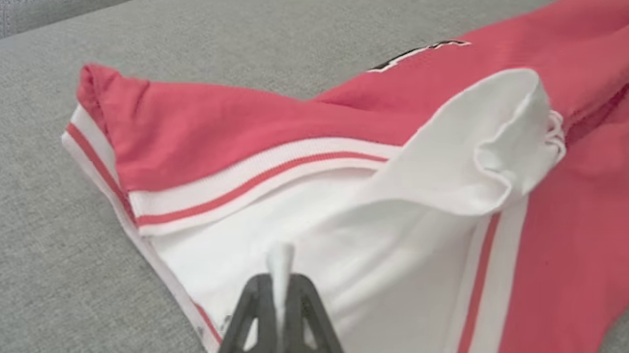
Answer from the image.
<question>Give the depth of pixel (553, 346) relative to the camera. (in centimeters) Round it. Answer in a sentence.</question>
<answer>Looking through the camera, pixel (553, 346) is about 15 cm away.</answer>
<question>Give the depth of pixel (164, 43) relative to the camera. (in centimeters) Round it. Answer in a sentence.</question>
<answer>Looking through the camera, pixel (164, 43) is about 28 cm away.</answer>
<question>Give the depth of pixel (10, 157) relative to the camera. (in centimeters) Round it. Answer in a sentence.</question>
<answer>Looking through the camera, pixel (10, 157) is about 20 cm away.</answer>
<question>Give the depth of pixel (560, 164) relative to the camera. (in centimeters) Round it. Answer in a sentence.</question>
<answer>Looking through the camera, pixel (560, 164) is about 21 cm away.</answer>
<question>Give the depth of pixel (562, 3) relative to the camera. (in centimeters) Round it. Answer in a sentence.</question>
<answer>Looking through the camera, pixel (562, 3) is about 32 cm away.</answer>
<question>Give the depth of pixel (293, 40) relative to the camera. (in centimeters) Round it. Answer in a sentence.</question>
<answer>Looking through the camera, pixel (293, 40) is about 29 cm away.</answer>
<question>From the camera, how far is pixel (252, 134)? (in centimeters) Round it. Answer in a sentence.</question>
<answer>The camera depth at pixel (252, 134) is 18 cm.</answer>
